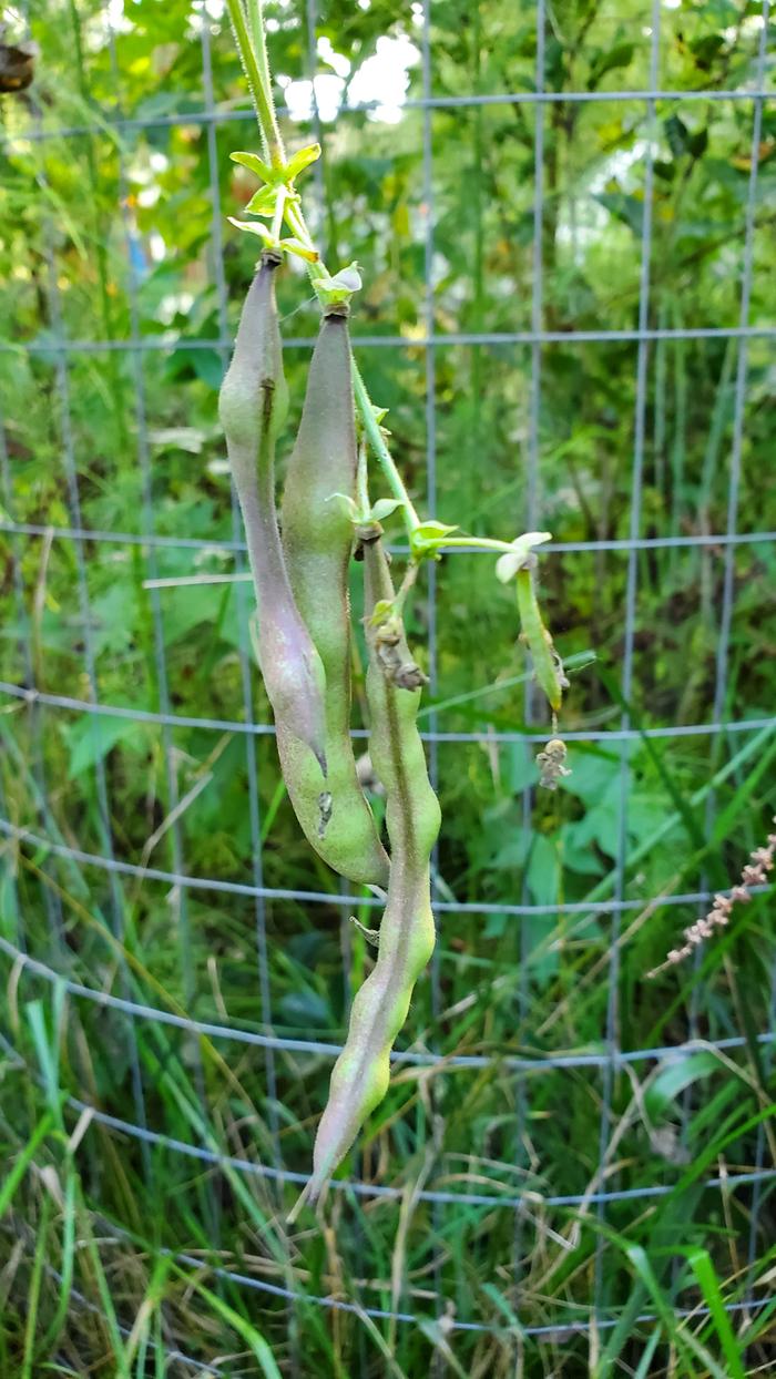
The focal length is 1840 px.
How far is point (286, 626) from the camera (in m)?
0.37
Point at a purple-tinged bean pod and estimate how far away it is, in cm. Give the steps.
Pixel: (400, 903)
Opposite edges: (289, 1218), (378, 540)
Span in the image = √((378 - 289)² + (1218 - 540)²) = 684 px
Real span ≈ 14.0 cm
Distance = focal length × real span / span in the image = 1840 × 14.0 / 684 = 37.7 cm
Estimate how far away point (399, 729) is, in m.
0.37
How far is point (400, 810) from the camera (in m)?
0.37
